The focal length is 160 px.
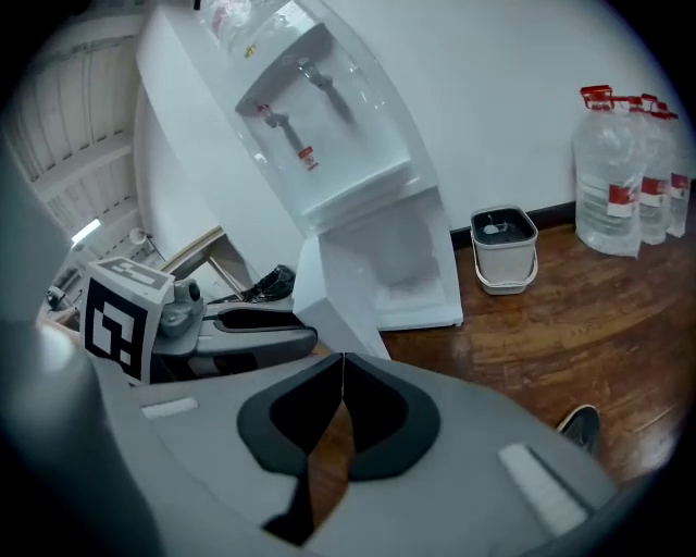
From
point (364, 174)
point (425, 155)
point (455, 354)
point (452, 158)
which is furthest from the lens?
point (452, 158)

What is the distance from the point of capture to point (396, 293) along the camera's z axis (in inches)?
20.53

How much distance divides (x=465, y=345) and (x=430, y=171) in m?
0.41

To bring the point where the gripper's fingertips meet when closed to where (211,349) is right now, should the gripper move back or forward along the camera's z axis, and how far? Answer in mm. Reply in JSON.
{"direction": "back", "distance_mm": 19}

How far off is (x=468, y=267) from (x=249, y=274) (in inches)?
65.72

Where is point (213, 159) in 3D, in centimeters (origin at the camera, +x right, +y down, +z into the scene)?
(-57.7, -48.8, 50.3)

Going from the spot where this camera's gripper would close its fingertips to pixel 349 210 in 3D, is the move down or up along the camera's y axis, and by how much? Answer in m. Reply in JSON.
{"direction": "up", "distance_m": 0.166}

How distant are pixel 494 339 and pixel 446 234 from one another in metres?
0.29

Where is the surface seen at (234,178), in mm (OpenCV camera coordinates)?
(-464, -383, 540)

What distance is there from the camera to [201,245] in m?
0.90

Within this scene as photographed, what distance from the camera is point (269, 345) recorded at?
110 millimetres

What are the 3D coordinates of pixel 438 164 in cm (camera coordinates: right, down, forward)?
(30.6, -35.9, 44.7)

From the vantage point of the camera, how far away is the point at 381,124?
0.20 metres

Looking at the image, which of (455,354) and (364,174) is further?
(455,354)

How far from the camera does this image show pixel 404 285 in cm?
51.7

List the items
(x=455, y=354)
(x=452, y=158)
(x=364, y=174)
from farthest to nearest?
1. (x=452, y=158)
2. (x=455, y=354)
3. (x=364, y=174)

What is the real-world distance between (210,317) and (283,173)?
30.4 centimetres

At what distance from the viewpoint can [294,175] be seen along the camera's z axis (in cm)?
30.4

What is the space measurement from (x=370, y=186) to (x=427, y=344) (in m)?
0.42

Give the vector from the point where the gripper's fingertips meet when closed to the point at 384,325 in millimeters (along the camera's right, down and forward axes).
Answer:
(123, 114, 381)

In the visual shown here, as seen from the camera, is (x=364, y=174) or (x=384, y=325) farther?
(x=384, y=325)

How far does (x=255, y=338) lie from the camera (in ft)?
0.36

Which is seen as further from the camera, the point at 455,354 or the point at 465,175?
the point at 465,175

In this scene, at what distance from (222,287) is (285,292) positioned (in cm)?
201.1

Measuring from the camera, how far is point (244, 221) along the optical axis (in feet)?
2.23

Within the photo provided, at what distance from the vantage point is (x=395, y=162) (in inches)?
8.88

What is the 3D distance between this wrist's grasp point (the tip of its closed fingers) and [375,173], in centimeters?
24.2
